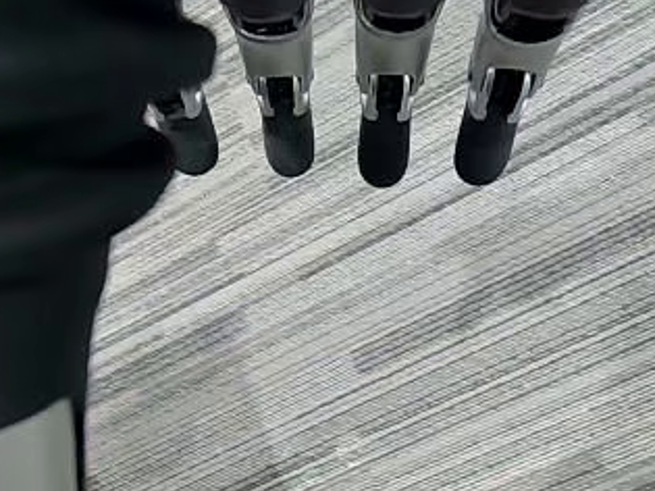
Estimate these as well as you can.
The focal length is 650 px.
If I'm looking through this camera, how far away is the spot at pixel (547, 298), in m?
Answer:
Around 0.617 m.
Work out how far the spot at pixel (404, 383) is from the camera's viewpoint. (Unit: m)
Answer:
Maybe 0.638 m.
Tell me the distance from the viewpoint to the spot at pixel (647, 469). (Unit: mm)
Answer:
Approximately 534 mm.
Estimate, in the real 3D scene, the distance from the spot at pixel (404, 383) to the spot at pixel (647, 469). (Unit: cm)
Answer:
Around 22.6 cm, point to point.
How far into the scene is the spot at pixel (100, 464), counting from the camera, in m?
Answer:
Its depth is about 0.740 m.
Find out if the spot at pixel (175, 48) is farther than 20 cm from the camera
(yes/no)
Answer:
no
